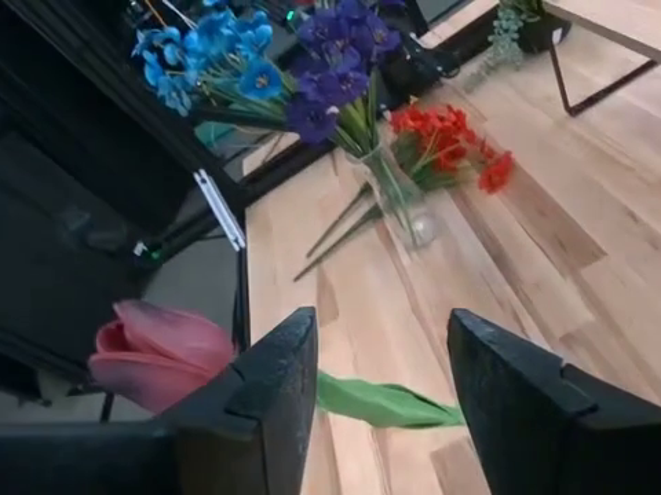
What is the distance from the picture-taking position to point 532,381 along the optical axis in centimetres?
6.7

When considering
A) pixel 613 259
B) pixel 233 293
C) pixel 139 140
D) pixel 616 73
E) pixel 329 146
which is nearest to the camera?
pixel 613 259

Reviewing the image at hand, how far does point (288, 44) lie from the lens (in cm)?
34.3

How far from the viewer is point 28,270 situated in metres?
2.15

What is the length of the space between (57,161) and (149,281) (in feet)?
2.64

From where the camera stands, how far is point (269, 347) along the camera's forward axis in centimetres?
8.2

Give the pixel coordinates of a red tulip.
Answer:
[160, 359]

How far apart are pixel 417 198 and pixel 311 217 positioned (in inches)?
8.98

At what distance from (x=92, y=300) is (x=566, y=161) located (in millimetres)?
2467

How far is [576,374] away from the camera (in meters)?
0.07

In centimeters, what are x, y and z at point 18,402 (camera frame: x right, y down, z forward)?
(-185.3, 92.1, 269.5)

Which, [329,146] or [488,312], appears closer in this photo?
[488,312]

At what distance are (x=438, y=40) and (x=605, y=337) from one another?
65.6 centimetres

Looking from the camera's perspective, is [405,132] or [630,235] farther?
[405,132]

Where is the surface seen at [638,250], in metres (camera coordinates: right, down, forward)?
(0.269, 0.003, 0.375)

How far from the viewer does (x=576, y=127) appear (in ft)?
1.65

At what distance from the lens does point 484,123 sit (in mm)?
600

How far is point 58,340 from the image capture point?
2.22 m
